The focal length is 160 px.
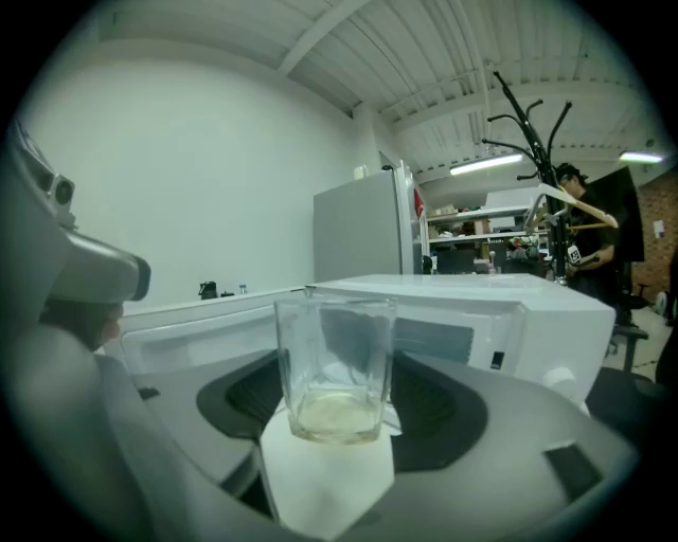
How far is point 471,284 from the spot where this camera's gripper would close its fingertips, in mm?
243

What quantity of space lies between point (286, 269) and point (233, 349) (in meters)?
0.69

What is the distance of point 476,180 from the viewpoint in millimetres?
2349

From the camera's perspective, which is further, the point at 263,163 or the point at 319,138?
the point at 319,138

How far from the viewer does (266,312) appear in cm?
25.5

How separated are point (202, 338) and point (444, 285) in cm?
37.3

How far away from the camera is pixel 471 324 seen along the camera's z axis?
0.13 m

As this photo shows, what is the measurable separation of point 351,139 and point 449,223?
2.56m

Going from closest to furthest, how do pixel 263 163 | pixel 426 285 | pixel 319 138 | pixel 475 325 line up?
pixel 475 325 → pixel 426 285 → pixel 263 163 → pixel 319 138

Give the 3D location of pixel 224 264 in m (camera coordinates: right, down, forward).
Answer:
(-0.533, -0.027, 0.651)

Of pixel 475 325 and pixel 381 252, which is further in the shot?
pixel 381 252

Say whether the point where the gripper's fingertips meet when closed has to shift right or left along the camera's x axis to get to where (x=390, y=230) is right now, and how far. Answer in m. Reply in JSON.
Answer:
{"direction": "right", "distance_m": 0.231}

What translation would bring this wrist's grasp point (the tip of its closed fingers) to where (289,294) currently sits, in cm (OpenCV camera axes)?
(-8.6, -0.6, 18.6)

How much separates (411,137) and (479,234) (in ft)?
6.61

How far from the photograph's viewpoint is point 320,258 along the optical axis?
90.5 cm

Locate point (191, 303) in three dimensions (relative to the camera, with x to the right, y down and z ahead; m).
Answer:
(-0.206, 0.047, 0.174)

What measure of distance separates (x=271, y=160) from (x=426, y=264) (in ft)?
7.14

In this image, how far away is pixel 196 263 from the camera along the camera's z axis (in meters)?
0.56

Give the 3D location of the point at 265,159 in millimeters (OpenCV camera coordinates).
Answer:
(-430, -648, 779)

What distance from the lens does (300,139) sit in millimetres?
943

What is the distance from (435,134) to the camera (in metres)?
1.71

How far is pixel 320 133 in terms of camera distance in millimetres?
1075

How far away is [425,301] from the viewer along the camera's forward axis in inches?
6.64

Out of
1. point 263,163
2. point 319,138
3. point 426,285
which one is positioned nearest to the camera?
point 426,285

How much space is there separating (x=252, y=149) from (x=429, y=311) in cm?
109.3

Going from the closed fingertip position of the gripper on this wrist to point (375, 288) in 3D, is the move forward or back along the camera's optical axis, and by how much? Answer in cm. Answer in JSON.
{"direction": "forward", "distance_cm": 14.5}

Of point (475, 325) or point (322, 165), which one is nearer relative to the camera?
point (475, 325)
